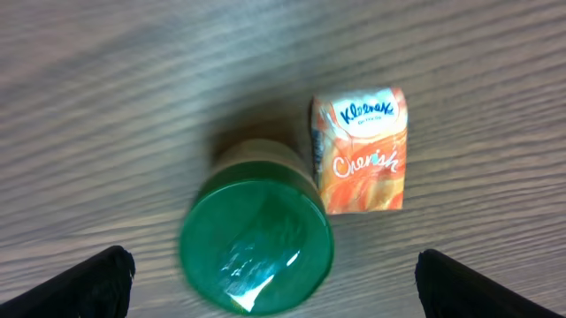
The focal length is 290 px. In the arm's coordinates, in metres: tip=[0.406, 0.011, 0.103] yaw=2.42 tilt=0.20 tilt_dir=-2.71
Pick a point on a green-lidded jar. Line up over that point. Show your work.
Green-lidded jar: pixel (256, 246)
Where the gripper would land: (276, 232)
Error right in the picture ≈ -0.008 m
Error up in the picture ≈ -0.007 m
Picture right, in the arm's axes = (cos(yaw), sin(yaw)) = (cos(2.42), sin(2.42)) = (-0.751, 0.661)
Picture up, in the arm's axes = (-sin(yaw), cos(yaw)) = (-0.661, -0.751)
Move = error right · picture right + error up · picture up = -0.008 · (-0.751, 0.661) + (-0.007) · (-0.661, -0.751) = (0.011, 0.000) m
New position = tip + move = (0.406, 0.011) + (0.011, 0.000) = (0.417, 0.011) m
Distance to move = √(0.011² + 0.000²) = 0.011 m
Lined up already (within 0.02 m)? 0.011 < 0.02, so yes
